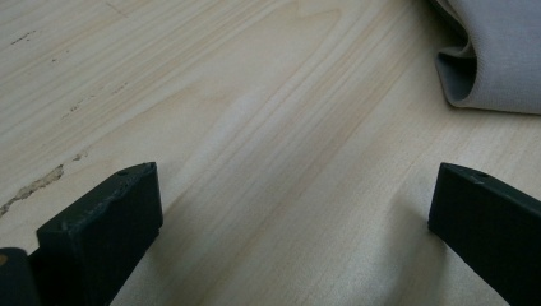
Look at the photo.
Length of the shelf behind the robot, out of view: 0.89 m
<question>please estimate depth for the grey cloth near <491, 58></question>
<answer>10.2 cm.</answer>
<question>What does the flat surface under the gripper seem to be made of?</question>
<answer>It seems to be made of light wood, or something with a wood-grain finish.</answer>
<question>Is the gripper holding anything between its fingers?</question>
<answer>No, nothing.</answer>
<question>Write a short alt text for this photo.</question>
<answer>Two dark gripper fingers above a pale surface with a grain pattern, with folded fabric in the top right corner.</answer>
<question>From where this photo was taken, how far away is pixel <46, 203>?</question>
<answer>10.2 cm.</answer>
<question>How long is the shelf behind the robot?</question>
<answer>The shelf behind the robot is 0.89 m long.</answer>
